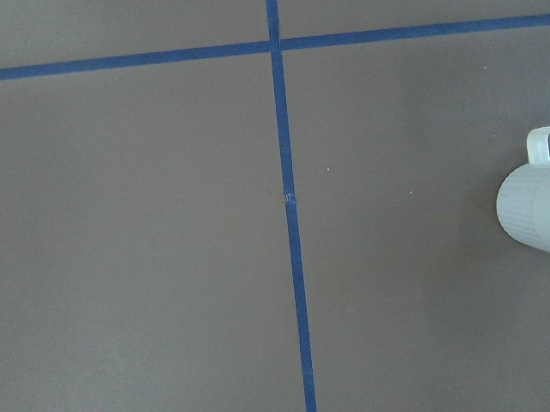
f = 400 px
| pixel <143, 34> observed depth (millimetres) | 351 |
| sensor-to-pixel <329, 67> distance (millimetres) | 355 |
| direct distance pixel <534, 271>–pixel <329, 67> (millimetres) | 267 |
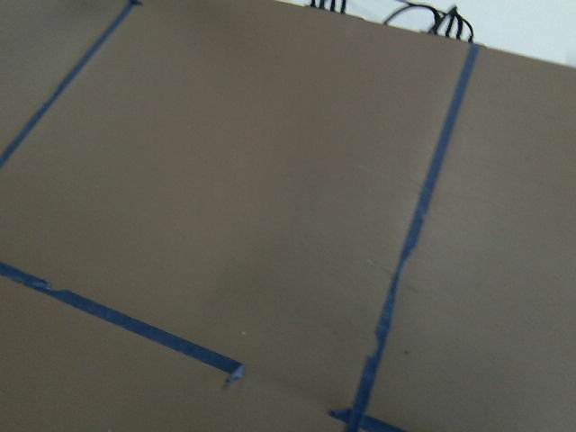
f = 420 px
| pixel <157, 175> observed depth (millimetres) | 395 |
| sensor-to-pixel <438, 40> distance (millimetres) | 461 |
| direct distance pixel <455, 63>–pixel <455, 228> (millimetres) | 197 |
